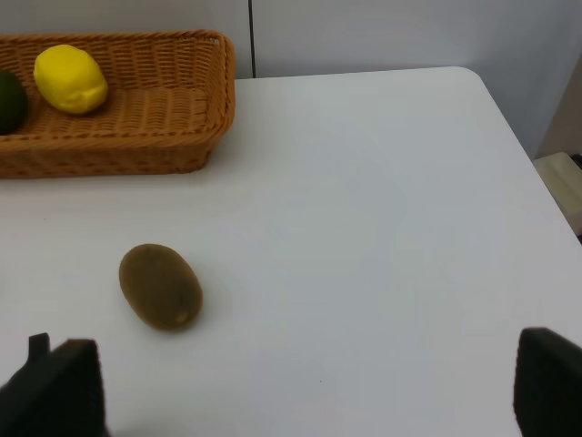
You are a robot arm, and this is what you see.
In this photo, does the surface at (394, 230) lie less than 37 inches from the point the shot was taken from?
Yes.
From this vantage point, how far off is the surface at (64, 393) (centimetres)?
About 10.2 centimetres.
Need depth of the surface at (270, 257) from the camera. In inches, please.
About 18.9 inches.
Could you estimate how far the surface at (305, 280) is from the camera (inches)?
About 18.2 inches.
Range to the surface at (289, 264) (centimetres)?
About 47.5 centimetres.
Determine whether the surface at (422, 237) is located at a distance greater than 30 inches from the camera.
No.
